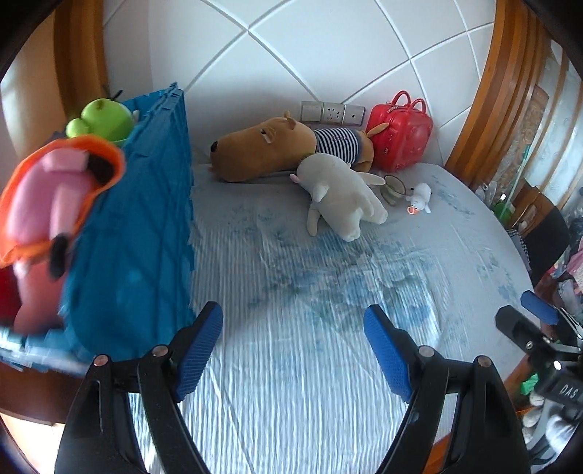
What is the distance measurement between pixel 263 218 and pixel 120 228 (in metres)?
0.412

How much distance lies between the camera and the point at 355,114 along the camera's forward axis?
71.6cm

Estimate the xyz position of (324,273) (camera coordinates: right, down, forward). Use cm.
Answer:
(7.1, 5.8, 45.9)

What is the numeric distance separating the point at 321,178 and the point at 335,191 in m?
0.051

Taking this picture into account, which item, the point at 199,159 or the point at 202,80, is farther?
the point at 199,159

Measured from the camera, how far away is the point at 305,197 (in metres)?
0.598

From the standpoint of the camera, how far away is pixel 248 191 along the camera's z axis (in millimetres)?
591

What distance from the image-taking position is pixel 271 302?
41.0 centimetres

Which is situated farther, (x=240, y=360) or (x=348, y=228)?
(x=348, y=228)

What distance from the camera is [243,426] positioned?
26.7 cm

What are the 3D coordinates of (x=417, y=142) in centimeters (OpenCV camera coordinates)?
(45.2, -37.0, 64.3)

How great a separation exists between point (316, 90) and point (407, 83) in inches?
15.69

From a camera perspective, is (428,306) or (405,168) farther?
(405,168)

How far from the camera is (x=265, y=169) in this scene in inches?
22.41

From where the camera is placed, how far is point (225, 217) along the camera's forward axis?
20.82 inches

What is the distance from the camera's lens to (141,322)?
0.140 metres

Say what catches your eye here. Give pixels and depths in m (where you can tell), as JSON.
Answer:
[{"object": "green plush", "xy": [104, 119]}, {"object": "blue crate", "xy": [139, 233], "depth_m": 0.161}, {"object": "bed", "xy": [328, 365], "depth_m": 0.346}, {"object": "orange-and-pink plush", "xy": [47, 197]}]

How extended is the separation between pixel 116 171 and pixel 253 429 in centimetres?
38.6
